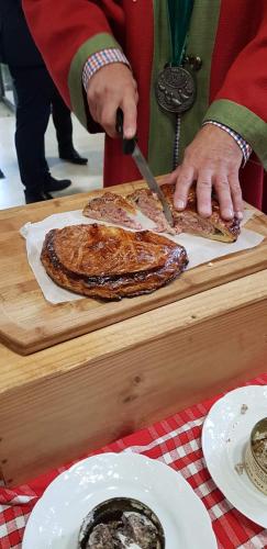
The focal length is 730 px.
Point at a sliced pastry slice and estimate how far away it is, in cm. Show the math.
Position in the image: (199, 222)
Endpoints: (162, 189), (236, 238)
Apparent size = √((236 - 162)² + (238 - 189)²) = 89 px
Physical size ≈ 14.2 cm
Distance from the camera = focal length × physical size / apparent size = 730 × 14.2 / 89 = 116.5 cm
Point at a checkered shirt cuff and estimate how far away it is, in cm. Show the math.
Position in the image: (236, 138)
Endpoints: (207, 120), (249, 155)
Apparent size = √((249 - 207)² + (155 - 120)²) = 55 px
Physical size ≈ 9.2 cm
Distance from the camera = focal length × physical size / apparent size = 730 × 9.2 / 55 = 122.1 cm
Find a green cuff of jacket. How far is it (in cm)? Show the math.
Position in the image: (78, 73)
Endpoints: (74, 112), (97, 34)
Apparent size = √((97 - 74)² + (112 - 34)²) = 81 px
Physical size ≈ 14.5 cm
Distance from the camera = focal length × physical size / apparent size = 730 × 14.5 / 81 = 130.7 cm
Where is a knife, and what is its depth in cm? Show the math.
Position in the image: (143, 166)
Endpoints: (117, 112), (173, 225)
Apparent size = √((173 - 117)² + (225 - 112)²) = 126 px
Physical size ≈ 20.4 cm
Distance from the camera = focal length × physical size / apparent size = 730 × 20.4 / 126 = 118.2 cm
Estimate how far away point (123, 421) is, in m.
1.043
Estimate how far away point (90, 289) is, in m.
1.028
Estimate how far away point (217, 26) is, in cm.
128.9
